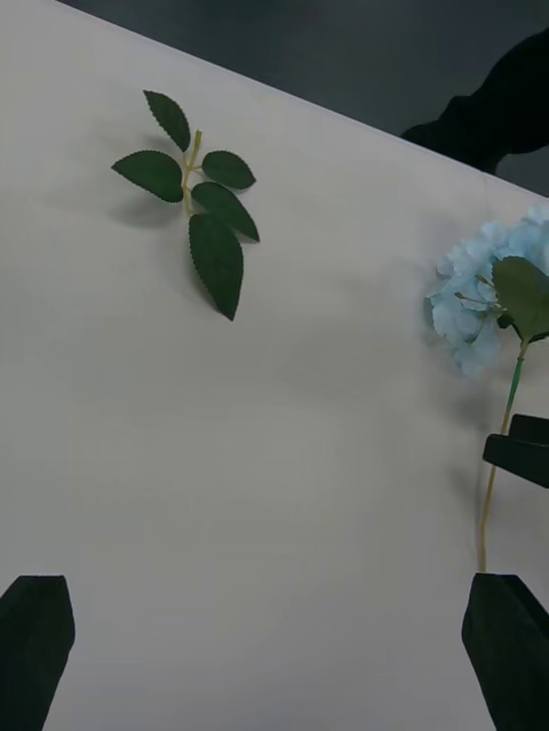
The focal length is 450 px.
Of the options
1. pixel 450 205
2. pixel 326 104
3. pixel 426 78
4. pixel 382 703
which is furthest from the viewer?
pixel 426 78

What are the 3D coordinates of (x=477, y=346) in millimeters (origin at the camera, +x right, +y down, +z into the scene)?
(193, -18, 420)

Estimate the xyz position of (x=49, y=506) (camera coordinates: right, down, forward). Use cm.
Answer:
(-12.7, 8.0, 25.4)

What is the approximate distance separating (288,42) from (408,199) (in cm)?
122.5

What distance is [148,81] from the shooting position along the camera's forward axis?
1.073 ft

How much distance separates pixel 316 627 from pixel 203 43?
140.7 cm

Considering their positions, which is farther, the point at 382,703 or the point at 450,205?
the point at 450,205

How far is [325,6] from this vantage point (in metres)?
1.418

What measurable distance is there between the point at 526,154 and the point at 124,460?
2.094 metres

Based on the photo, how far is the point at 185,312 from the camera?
12.15 inches

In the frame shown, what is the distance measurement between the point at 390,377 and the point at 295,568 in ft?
0.548

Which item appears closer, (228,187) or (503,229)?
(228,187)

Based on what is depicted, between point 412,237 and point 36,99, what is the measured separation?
1.030ft

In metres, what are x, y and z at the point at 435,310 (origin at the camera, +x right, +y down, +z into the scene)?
(0.147, -0.050, 0.404)

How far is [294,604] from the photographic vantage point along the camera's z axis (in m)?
0.304

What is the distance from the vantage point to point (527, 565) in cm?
40.2

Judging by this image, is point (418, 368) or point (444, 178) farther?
point (444, 178)

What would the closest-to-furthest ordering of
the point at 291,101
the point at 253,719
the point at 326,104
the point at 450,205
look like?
the point at 253,719
the point at 291,101
the point at 450,205
the point at 326,104

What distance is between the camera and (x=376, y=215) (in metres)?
0.399

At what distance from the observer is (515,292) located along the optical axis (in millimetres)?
354

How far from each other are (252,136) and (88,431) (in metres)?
0.258

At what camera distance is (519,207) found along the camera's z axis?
0.491m

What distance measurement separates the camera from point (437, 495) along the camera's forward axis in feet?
1.221
